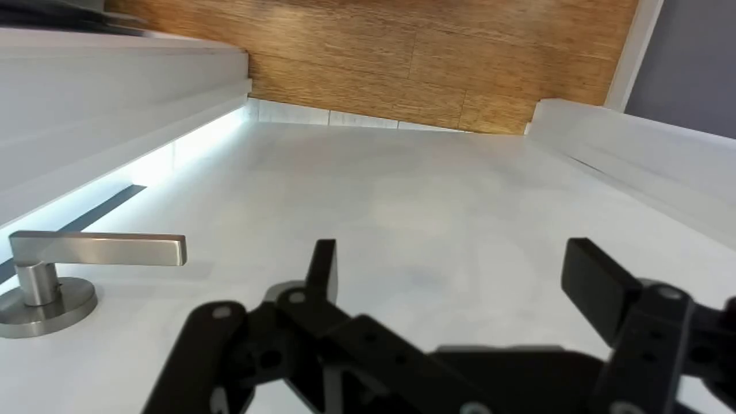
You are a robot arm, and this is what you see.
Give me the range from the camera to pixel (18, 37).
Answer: 38.9 cm
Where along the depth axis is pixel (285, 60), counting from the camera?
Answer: 116.2 cm
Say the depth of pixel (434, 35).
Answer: 117.2 cm
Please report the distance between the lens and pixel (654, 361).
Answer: 8.4 cm
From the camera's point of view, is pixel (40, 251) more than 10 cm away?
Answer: Yes
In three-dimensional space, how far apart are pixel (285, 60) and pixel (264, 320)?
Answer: 115.6 cm
